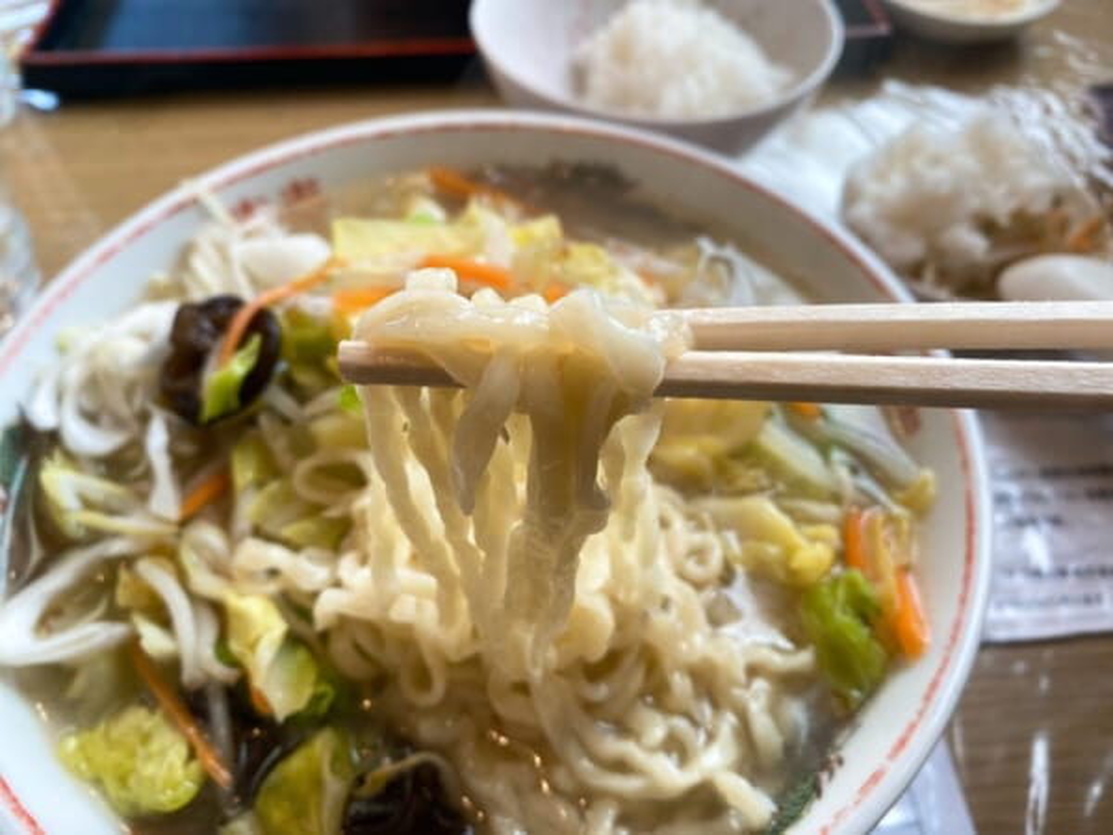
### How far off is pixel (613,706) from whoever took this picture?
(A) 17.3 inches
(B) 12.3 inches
B

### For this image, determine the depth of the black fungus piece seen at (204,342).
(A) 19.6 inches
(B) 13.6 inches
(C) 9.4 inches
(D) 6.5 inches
B

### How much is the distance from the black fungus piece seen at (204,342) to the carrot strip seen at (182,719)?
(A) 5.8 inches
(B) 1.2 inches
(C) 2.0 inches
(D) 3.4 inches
D

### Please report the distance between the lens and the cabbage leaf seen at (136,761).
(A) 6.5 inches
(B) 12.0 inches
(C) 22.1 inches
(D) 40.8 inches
B

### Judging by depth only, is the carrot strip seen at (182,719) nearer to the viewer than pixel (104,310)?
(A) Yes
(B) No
A

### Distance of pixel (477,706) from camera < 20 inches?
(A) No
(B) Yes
B

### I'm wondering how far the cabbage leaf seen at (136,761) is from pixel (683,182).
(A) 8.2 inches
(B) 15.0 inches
A

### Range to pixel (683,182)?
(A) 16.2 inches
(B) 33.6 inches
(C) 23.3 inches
A

